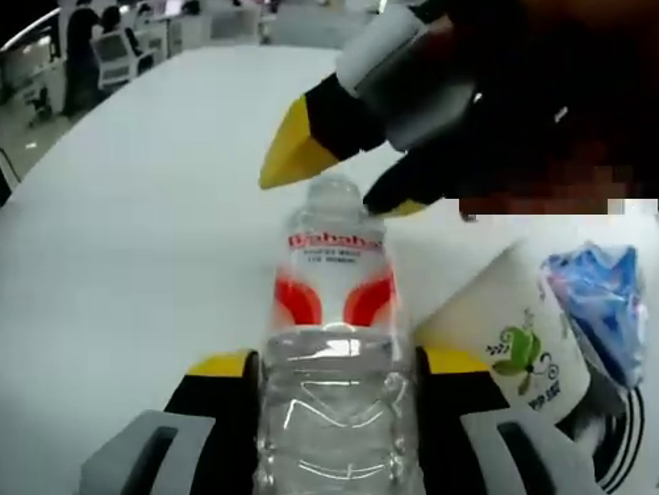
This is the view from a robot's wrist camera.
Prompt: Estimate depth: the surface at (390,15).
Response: 65mm

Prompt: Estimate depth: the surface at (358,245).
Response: 107mm

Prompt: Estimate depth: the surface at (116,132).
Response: 265mm

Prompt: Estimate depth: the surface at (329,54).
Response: 691mm

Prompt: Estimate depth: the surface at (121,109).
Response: 315mm

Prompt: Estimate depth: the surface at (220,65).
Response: 507mm

